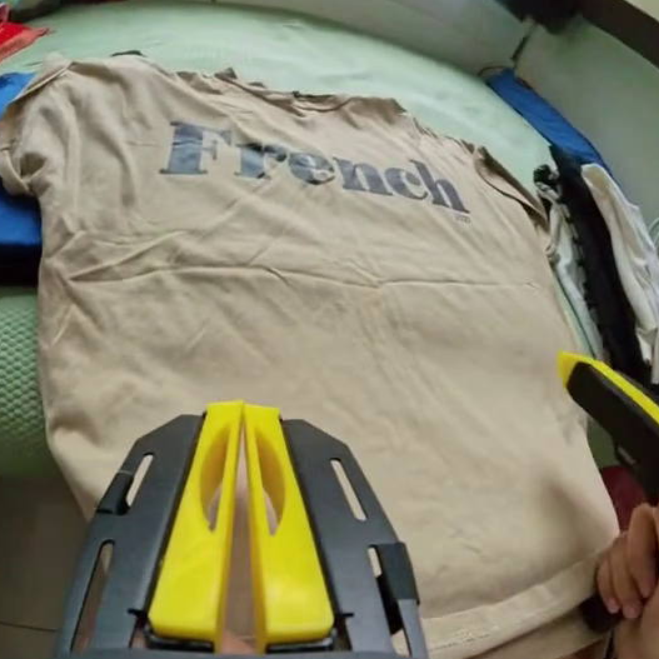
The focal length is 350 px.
the surface at x=274, y=293 depth estimate:
23.6cm
the surface at x=289, y=368 depth:
21.3cm
the surface at x=130, y=618 z-depth:
4.2cm
range delta the surface at x=253, y=226 minus the surface at x=71, y=405:
10.8cm
the surface at x=100, y=408 depth estimate:
15.8cm
distance from camera to the surface at x=151, y=497:
7.0cm
